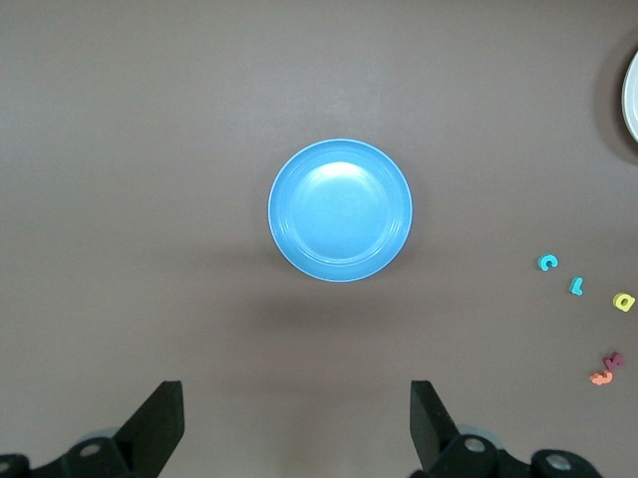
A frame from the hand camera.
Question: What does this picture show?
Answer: A blue plate sits on a plain grey-brown surface with a few small colourful letter-like pieces to its right, part of a white object at the right edge, and two black gripper fingers at the bottom.

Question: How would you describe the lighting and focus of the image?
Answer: The image is reasonably sharp and evenly lit, with soft shadows and a bright reflection from overhead light.

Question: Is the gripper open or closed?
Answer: Open

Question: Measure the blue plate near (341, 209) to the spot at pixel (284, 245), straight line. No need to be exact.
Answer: 9 centimeters.

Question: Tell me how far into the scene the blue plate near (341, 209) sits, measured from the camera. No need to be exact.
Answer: 55 centimeters.

